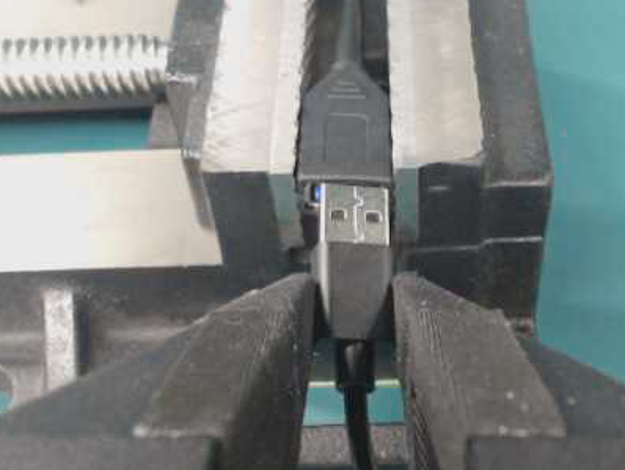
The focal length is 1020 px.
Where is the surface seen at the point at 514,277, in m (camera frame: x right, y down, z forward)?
(0.045, 0.009, 0.225)

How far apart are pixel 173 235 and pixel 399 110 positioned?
0.060m

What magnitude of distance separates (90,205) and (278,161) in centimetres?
6.1

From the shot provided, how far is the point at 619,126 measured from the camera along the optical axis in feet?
0.985

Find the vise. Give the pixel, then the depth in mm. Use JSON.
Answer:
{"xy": [486, 148], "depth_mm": 211}

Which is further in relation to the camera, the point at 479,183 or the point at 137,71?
the point at 137,71

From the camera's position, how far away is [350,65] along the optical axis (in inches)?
8.91

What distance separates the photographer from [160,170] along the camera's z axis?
24.9 cm

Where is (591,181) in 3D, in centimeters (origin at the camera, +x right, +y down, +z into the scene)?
(7.8, -1.5, 28.4)

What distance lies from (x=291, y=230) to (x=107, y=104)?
8.9 cm

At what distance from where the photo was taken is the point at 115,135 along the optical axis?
0.308 m

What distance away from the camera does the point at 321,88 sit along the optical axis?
220mm

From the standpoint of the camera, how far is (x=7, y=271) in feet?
0.751

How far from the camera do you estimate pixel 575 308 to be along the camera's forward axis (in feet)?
0.819

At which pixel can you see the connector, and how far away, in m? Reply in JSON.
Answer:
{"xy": [343, 132], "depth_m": 0.209}

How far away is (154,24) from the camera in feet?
0.983

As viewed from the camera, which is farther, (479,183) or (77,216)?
(77,216)

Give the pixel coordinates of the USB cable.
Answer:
[355, 274]

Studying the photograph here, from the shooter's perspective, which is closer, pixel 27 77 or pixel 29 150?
pixel 27 77
